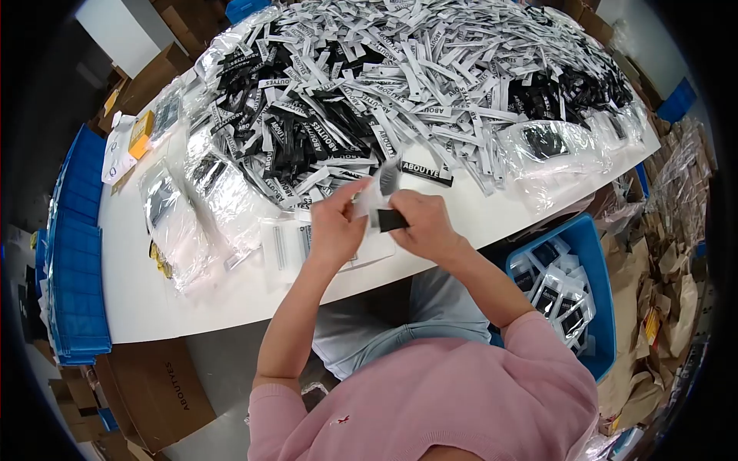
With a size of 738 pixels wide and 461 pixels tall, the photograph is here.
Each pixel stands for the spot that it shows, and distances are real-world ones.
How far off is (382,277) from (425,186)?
0.667 ft

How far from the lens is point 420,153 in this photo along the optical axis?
474 millimetres

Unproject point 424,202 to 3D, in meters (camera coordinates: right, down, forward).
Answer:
(0.068, -0.031, 0.264)

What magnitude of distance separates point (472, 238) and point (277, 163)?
1.407ft

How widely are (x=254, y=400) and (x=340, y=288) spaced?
243mm

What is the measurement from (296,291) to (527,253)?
0.719 meters

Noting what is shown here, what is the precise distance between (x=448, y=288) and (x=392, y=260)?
0.174 metres

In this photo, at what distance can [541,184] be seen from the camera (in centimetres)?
40.7

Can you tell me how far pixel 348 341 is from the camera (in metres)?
0.505

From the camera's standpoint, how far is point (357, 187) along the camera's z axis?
29.4 cm

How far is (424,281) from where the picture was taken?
1.802ft

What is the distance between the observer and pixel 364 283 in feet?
1.348

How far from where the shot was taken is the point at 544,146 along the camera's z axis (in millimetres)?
376

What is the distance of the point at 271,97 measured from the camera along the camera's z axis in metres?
0.475

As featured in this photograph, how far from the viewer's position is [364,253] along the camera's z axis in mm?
435

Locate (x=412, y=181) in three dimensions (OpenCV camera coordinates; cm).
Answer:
(9.6, -9.9, 46.9)

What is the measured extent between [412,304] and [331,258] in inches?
14.88

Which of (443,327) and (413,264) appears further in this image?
(443,327)

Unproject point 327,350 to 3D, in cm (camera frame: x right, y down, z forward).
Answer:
(-9.3, 29.7, 52.0)
